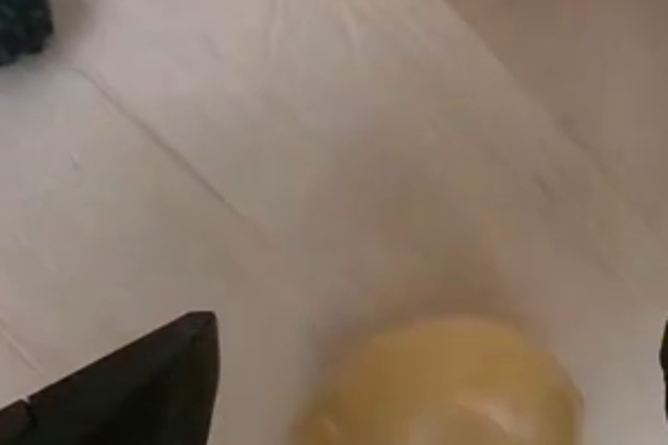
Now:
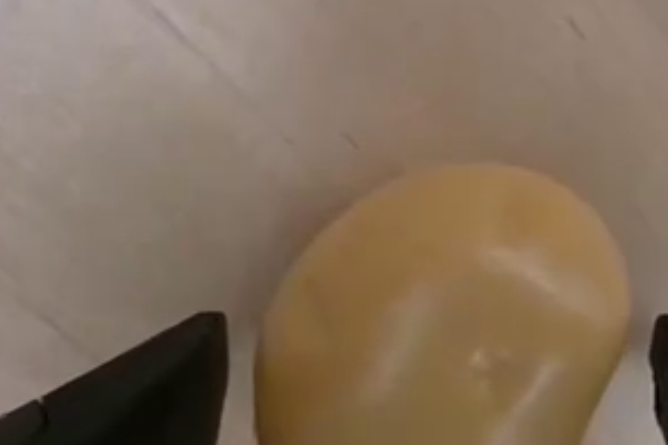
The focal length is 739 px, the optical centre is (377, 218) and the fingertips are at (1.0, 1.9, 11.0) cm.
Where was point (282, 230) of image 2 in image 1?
[304, 359]
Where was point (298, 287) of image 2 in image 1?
[316, 418]
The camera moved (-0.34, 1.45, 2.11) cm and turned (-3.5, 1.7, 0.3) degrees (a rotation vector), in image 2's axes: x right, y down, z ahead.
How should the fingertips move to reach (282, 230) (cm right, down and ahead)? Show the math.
Same point in image 1: (304, 359)
Lens distortion: small
Corrected for the turn = (304, 359) rotated by (3.5, -1.7, -0.3) degrees = (283, 314)
Disparity in y = 314 - 230 = 84 px
Pixels from centre = 314 - 218 = 96 px
Depth = (focal length * move down - pixels from centre * move ahead) / disparity = (739 * 1.45 - 96 * 2.11) / 84 = (1071.55 - 202.56) / 84 = 868.99 / 84 = 10.3 cm
Right of the camera = (x - centre x) * depth / focal length = (282 - 377) * 10.3 / 739 = -1.3 cm
Down from the camera = (y - centre y) * depth / focal length = (230 - 218) * 10.3 / 739 = 0.2 cm
From the fingertips = (right, down, depth) - fingertips = (-1.3, 0.2, 10.3) - (1.0, 1.9, 11.0) = (-2.3, -1.7, -0.7) cm
Between the fingers? no
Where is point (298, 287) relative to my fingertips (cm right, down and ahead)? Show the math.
Same point in image 1: (316, 418)
Lens distortion: small
Corrected for the turn = (316, 418) rotated by (3.5, -1.7, -0.3) degrees = (296, 371)
Disparity in y = 371 - 287 = 84 px
Pixels from centre = 371 - 218 = 153 px
Depth = (focal length * move down - pixels from centre * move ahead) / disparity = (739 * 1.45 - 153 * 2.11) / 84 = (1071.55 - 322.83) / 84 = 748.72 / 84 = 8.9 cm
Right of the camera = (x - centre x) * depth / focal length = (298 - 377) * 8.9 / 739 = -1.0 cm
Down from the camera = (y - centre y) * depth / focal length = (287 - 218) * 8.9 / 739 = 0.8 cm
From the fingertips = (right, down, depth) - fingertips = (-1.0, 0.8, 8.9) - (1.0, 1.9, 11.0) = (-2.0, -1.1, -2.1) cm
Between the fingers? maybe
